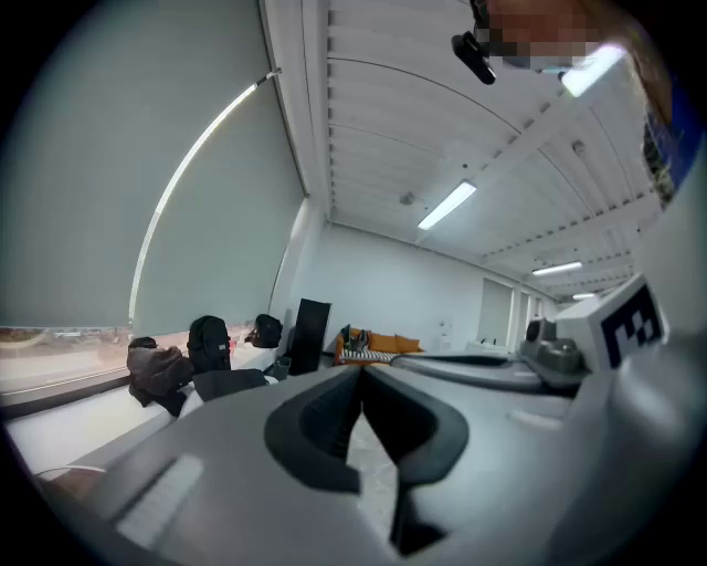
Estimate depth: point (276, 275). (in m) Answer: 2.162 m
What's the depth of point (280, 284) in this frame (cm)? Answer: 220.1 cm
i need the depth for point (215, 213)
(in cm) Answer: 84.5 cm
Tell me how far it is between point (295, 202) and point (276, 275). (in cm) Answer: 105.6 cm
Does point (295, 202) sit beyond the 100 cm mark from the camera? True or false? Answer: True
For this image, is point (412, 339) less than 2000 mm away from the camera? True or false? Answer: False
